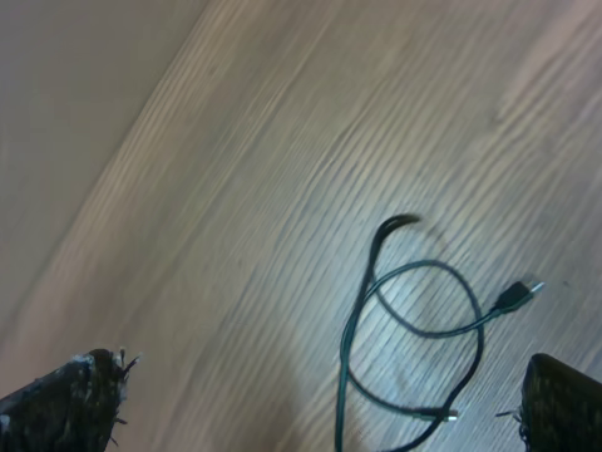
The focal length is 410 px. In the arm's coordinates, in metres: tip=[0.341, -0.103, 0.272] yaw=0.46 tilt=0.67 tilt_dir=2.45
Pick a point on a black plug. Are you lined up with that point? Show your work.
Black plug: at (522, 290)
Where the gripper would land if lowered vertically: (424, 317)
Error right in the image ≈ 0.080 m
Error up in the image ≈ 0.024 m
Image right, in the arm's axes = (cos(yaw), sin(yaw)) = (cos(0.46), sin(0.46)) = (0.896, 0.444)
Image up, in the arm's axes = (-sin(yaw), cos(yaw)) = (-0.444, 0.896)
Move = error right × image right + error up × image up = 0.080 × (0.896, 0.444) + 0.024 × (-0.444, 0.896) = (0.061, 0.057) m
Goal = tip + move = (0.341, -0.103) + (0.061, 0.057) = (0.402, -0.046) m
Distance to move = √(0.061² + 0.057²) = 0.083 m
Lined up (within 0.02 m)? 0.083 ≥ 0.02, so no
